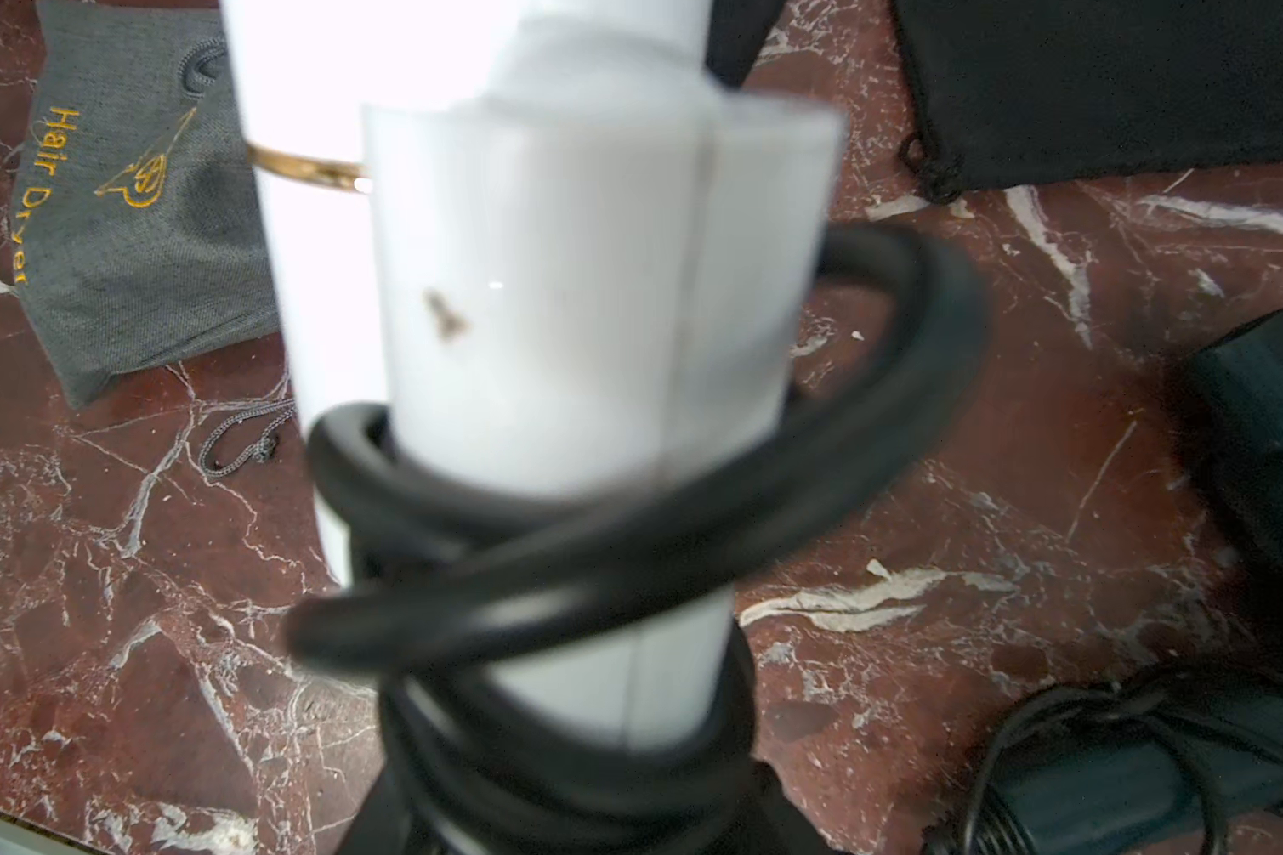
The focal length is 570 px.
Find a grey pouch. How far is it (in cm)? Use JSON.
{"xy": [138, 240], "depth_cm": 24.2}
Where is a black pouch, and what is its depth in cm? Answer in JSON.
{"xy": [1129, 25], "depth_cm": 28.0}
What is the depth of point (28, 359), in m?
0.339
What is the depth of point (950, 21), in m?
0.295
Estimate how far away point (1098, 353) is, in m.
0.261
